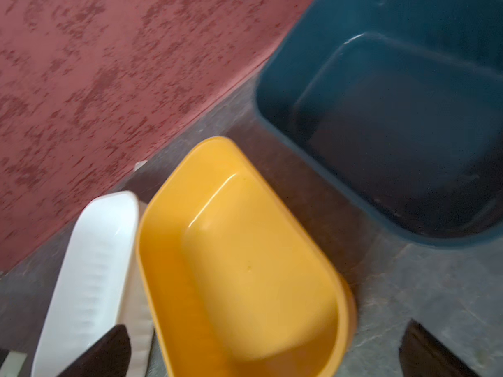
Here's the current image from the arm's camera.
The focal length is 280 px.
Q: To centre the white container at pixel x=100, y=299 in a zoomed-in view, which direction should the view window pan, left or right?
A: left
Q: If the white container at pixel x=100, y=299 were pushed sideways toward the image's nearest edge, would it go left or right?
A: left
